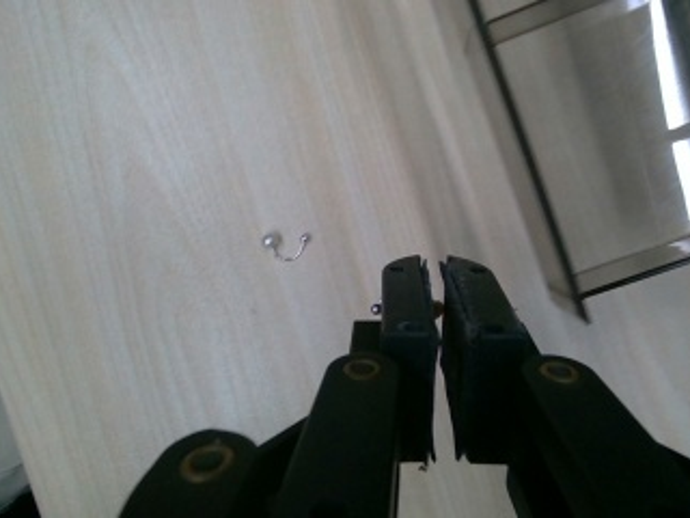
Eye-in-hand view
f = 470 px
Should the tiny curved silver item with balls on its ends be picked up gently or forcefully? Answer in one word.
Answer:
Gently
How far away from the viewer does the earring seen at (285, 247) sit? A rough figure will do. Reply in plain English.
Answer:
Its depth is about 17 centimeters.
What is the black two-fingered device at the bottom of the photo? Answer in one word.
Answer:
Gripper
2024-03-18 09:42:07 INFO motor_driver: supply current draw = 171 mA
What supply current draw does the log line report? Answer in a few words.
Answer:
171 mA
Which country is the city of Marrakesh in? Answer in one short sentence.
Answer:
Marrakesh is in Morocco.
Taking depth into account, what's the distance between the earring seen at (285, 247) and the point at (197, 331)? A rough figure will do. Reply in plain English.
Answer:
Roughly 4 centimeters in a straight line.
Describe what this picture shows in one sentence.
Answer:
A black gripper is held over a pale wood-grain surface with a small curved silver piece of jewellery with a ball at each end, and a see-through dark-edged container sits at the upper right.
